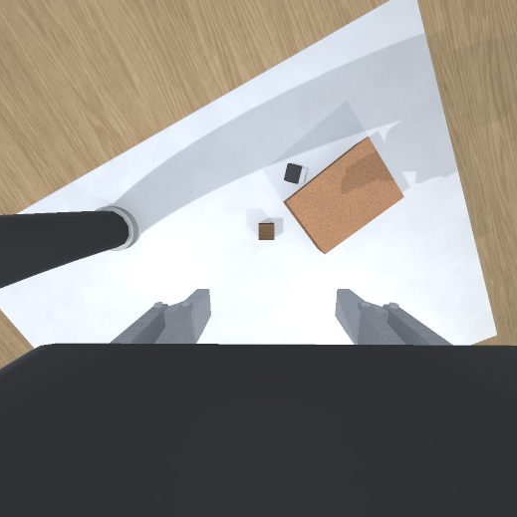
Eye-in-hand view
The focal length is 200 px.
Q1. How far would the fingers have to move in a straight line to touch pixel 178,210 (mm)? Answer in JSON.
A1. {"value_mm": 350}

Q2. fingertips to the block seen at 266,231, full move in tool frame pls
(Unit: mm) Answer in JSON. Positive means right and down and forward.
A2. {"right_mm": -2, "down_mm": -20, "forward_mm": 265}

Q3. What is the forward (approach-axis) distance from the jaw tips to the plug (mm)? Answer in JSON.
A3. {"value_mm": 287}

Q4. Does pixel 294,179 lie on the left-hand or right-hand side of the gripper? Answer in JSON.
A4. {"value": "right"}

